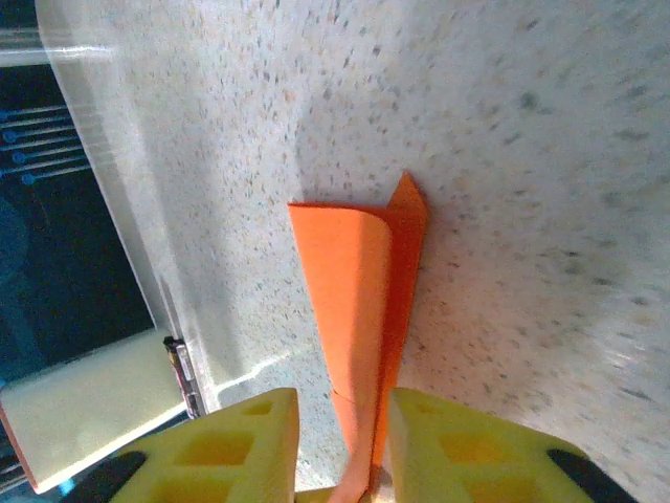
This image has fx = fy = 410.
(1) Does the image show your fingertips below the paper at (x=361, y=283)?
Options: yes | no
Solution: yes
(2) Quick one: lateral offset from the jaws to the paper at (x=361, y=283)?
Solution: 0.8 cm to the right
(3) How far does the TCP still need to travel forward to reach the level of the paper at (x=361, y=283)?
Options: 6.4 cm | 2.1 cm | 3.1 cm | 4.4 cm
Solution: 6.4 cm
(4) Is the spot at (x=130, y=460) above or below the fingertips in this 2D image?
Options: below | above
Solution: below
